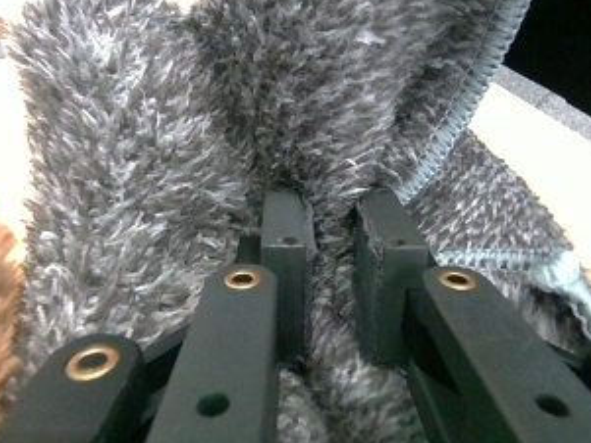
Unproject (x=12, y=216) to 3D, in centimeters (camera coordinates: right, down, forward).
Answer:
(-14.5, -0.2, 21.9)

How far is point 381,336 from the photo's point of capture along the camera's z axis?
0.09 meters

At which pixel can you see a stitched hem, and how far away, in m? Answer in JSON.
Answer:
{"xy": [460, 97], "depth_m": 0.108}

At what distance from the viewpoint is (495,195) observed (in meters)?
0.12

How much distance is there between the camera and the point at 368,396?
93 mm

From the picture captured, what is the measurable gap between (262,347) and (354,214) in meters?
0.05

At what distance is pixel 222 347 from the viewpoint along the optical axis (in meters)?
0.06

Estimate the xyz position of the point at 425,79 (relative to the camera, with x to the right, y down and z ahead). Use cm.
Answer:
(3.2, -3.5, 10.5)

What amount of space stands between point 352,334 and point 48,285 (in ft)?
0.23

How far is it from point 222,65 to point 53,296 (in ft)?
0.22

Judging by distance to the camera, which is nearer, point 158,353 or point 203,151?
point 158,353

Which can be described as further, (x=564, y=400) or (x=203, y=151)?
(x=203, y=151)

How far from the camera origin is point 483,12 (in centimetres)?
9.6

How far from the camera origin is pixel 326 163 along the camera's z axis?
0.332 feet

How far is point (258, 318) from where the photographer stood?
0.218ft

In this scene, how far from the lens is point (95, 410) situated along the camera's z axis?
0.05 meters

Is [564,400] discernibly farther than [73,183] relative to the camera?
No

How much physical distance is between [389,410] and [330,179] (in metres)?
0.05
